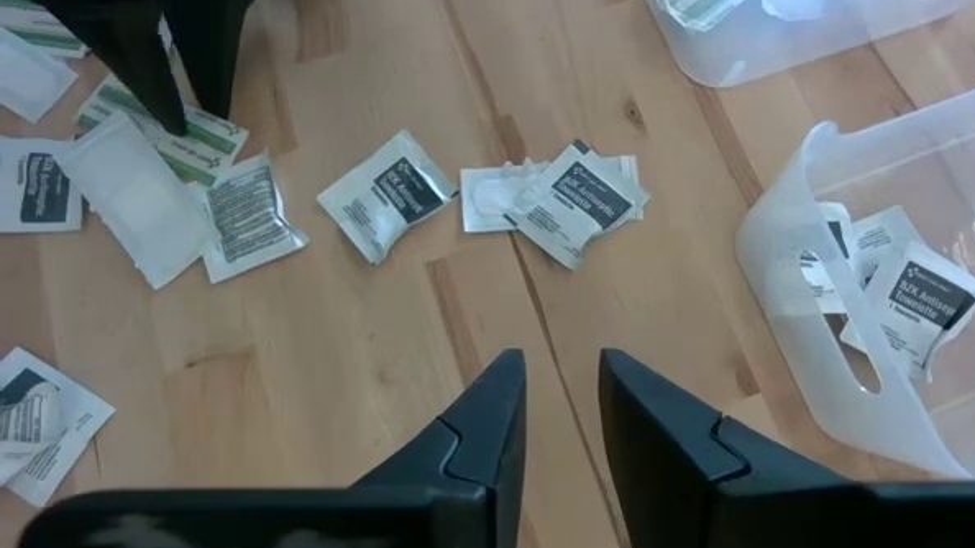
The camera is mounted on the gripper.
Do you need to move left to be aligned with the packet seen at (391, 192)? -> Yes.
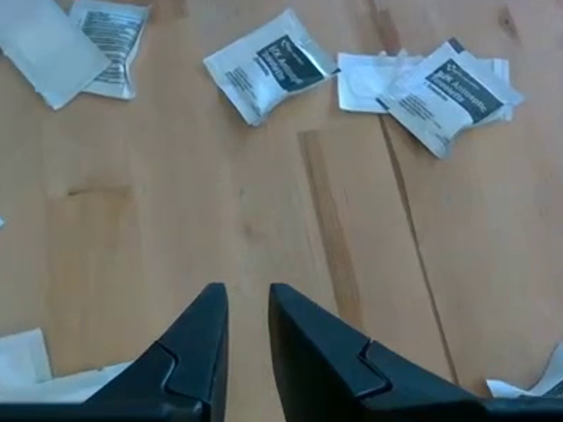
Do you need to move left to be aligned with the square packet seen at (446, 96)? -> No.
